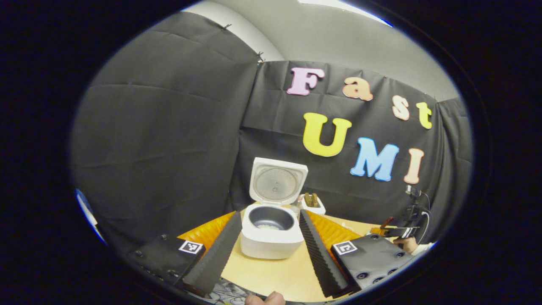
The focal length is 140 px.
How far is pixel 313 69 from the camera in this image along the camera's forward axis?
995mm

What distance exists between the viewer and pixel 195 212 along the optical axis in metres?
0.845

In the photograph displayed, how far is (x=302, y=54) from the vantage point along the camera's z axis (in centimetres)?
226.8

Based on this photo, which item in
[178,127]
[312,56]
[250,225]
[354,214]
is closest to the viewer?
[250,225]

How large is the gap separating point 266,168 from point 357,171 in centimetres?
74.3

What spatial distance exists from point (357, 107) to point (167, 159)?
140.6 cm

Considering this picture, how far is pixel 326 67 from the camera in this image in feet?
3.122

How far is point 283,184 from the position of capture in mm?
656

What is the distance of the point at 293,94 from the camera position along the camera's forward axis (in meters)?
1.080

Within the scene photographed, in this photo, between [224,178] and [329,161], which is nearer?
[329,161]

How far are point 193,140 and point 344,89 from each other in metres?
1.258

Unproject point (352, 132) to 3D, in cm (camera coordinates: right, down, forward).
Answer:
(62.4, -19.2, 90.0)

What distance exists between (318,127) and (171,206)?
4.124ft

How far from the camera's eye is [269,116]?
1.150 metres

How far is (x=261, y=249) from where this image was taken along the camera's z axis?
1.287 ft

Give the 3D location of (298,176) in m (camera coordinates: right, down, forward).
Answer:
(0.131, 0.116, 0.631)

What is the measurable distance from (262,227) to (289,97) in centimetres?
114.0

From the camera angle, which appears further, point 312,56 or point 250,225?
point 312,56

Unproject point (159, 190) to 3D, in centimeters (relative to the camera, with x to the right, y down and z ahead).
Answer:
(-67.1, 24.4, 57.8)

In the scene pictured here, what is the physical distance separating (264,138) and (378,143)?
3.185ft

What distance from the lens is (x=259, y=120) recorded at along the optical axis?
1180 mm

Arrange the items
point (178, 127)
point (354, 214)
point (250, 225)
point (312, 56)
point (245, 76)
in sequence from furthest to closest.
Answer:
1. point (312, 56)
2. point (245, 76)
3. point (354, 214)
4. point (178, 127)
5. point (250, 225)

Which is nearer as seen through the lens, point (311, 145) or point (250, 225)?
point (250, 225)
